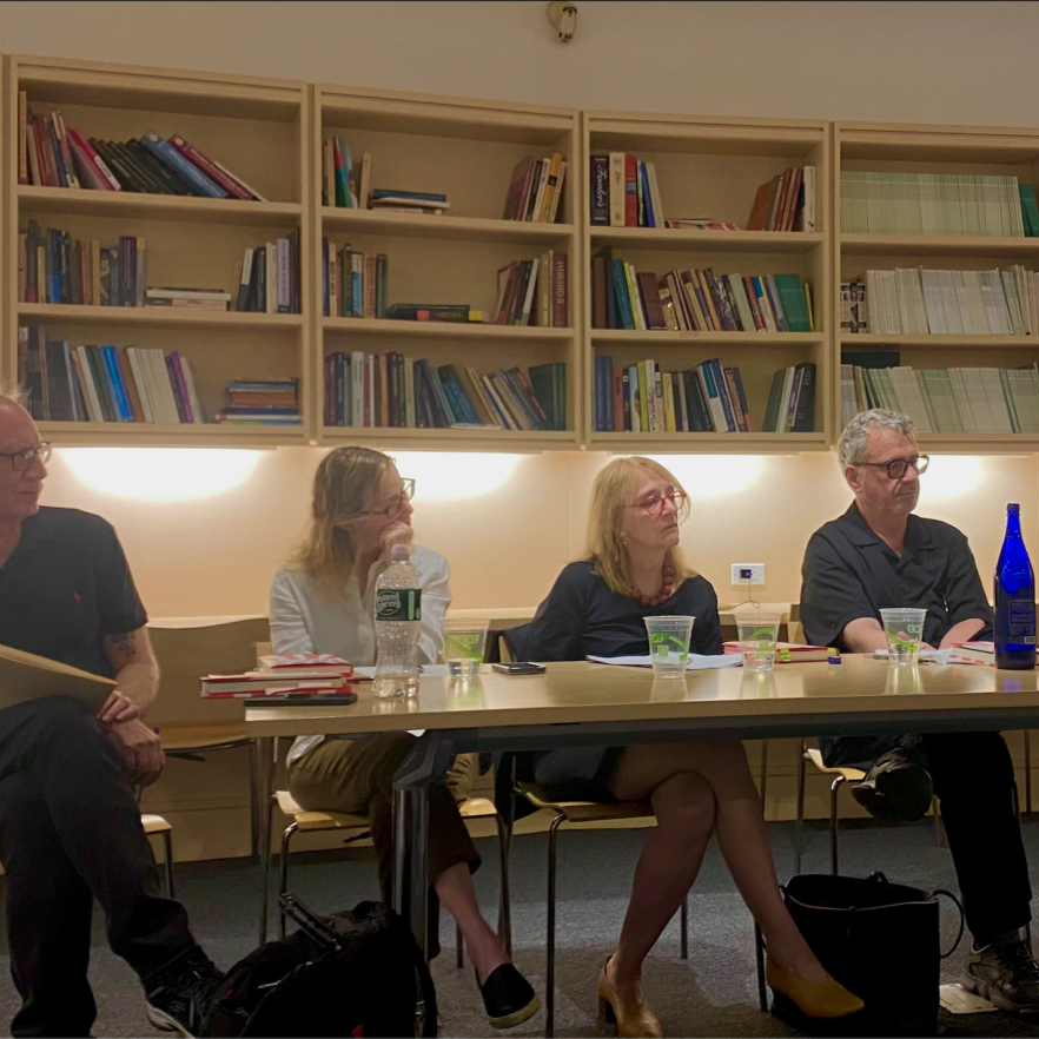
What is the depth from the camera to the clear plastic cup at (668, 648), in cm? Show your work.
Edges: (668, 615), (668, 673)
Physical span across the line of sight ≈ 10.8 cm
Span in pixels = 673 − 615 = 58 px
Focal length ≈ 1340 px
Distance = focal length × physical span ÷ span in pixels = 1340 × 10.8 ÷ 58 = 249.5 cm
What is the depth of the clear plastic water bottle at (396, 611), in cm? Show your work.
Edges: (399, 543), (397, 697)
Physical span across the line of sight ≈ 27.1 cm
Span in pixels = √((399 − 397)² + (697 − 543)²) = 154 px
Distance = focal length × physical span ÷ span in pixels = 1340 × 27.1 ÷ 154 = 235.8 cm
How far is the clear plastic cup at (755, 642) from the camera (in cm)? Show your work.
Edges: (758, 608), (758, 669)
Physical span across the line of sight ≈ 12.2 cm
Span in pixels = 669 − 608 = 61 px
Distance = focal length × physical span ÷ span in pixels = 1340 × 12.2 ÷ 61 = 268.0 cm
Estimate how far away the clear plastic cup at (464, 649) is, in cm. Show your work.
Edges: (467, 619), (467, 673)
Physical span across the line of sight ≈ 10.3 cm
Span in pixels = 673 − 619 = 54 px
Distance = focal length × physical span ÷ span in pixels = 1340 × 10.3 ÷ 54 = 255.6 cm
